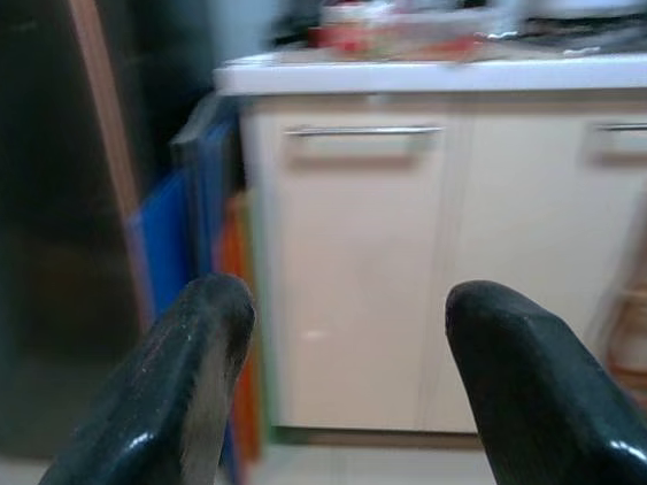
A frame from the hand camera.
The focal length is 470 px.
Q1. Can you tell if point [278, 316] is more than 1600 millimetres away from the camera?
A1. no

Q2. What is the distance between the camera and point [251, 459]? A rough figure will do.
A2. 944 millimetres

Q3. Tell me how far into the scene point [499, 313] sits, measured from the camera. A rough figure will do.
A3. 83 millimetres

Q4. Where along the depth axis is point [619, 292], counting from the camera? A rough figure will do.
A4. 821 millimetres

